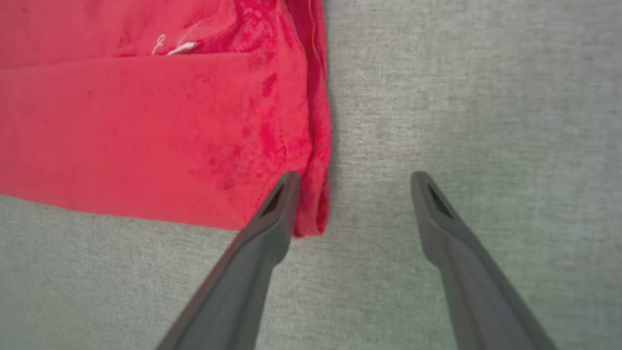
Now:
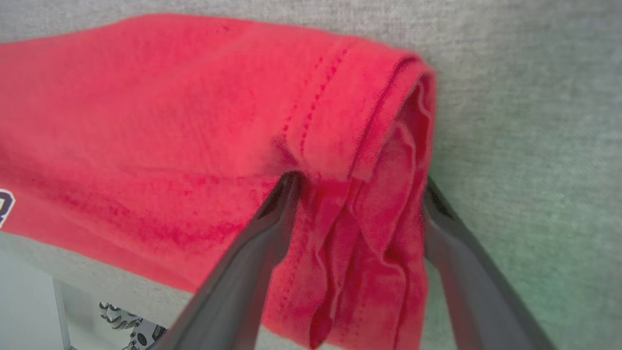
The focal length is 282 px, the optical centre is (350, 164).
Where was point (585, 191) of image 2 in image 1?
[434, 331]
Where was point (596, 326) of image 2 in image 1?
out of view
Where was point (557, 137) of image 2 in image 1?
[412, 295]
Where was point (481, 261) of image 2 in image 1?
on the gripper
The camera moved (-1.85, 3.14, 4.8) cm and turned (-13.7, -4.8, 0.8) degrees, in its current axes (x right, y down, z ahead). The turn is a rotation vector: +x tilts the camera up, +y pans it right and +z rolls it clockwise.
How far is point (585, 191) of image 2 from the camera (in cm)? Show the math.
Same point in image 1: (434, 331)
Lens distortion: small
Without the rotation = (434, 331) rotated by (13.7, 4.8, -0.8) degrees = (452, 252)
Shift in x = 452 - 585 = -133 px
Pixels from centre = 452 - 350 = 102 px
Depth = (focal length * move right - pixels from centre * move ahead) / shift = (282 * (-1.85) - 102 * 4.8) / (-133) = (-521.7 - 489.6) / (-133) = -1011.3 / (-133) = 7.6 cm
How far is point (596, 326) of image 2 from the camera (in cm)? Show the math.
Same point in image 1: out of view, so can't triangulate
Depth by eye ≈ 8.3 cm
